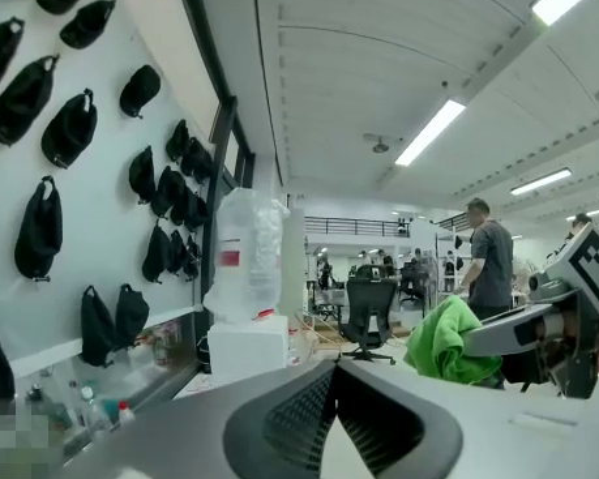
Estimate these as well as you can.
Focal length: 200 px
Next, the distance between the spot at pixel (188,261) and the dispenser seen at (245,349).
about 0.80 m
distance from camera to the dispenser seen at (245,349)?
about 0.62 m
Can you tell me which is farther away, the spot at pixel (354,182) or the spot at pixel (339,139)?
the spot at pixel (354,182)
is the spot at pixel (188,261) behind the spot at pixel (371,229) depth-wise
True or false?
false
What distance is there between the spot at pixel (371,229) and the spot at pixel (345,132)?
about 2.51 m
Give the depth of the spot at pixel (367,209) relative to the camera.
about 4.50 m
